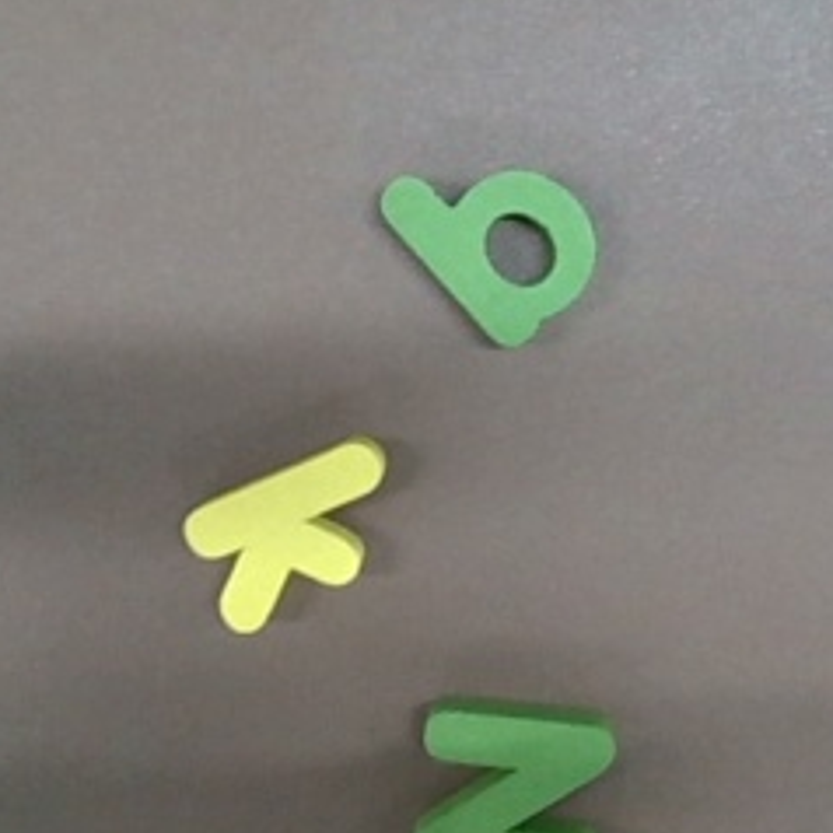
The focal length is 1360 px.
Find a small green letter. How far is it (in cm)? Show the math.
Pixel: (449, 232)
Opposite edges: (438, 281), (551, 181)
Span in pixels = √((551 - 438)² + (281 - 181)²) = 151 px
Real span ≈ 2.3 cm
Distance = focal length × real span / span in pixels = 1360 × 2.3 / 151 = 20.7 cm
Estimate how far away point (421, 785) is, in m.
0.23
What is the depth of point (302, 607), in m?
0.23
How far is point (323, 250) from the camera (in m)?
0.22
